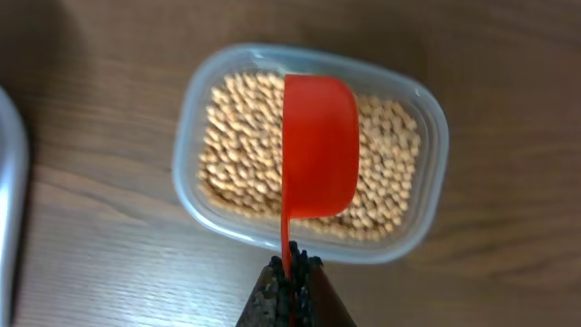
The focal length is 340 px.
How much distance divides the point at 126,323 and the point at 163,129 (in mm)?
164

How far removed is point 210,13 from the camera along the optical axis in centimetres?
26.5

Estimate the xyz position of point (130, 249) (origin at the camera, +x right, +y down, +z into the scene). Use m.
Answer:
(-0.131, 0.070, 0.269)

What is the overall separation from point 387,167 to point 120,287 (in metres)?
0.232

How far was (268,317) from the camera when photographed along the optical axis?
6.9cm

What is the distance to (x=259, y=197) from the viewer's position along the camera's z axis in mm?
220

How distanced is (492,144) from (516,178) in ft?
0.114

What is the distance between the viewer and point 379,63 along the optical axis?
0.270 metres

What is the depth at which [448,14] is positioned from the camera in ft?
0.890

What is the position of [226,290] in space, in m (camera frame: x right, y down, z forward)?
(-0.053, 0.105, 0.273)

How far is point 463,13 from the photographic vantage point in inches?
10.70

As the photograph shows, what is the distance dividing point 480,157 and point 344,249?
5.95 inches

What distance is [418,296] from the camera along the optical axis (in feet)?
0.911

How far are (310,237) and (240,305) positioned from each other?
0.108 meters

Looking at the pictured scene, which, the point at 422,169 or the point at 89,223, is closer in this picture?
the point at 422,169

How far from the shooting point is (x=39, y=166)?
0.265 m

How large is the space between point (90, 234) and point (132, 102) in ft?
0.372

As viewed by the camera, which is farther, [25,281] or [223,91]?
[25,281]

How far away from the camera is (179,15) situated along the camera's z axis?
0.868 feet

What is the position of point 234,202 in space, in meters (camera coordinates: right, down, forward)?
(-0.036, 0.025, 0.216)

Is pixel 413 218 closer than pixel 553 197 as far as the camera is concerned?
Yes
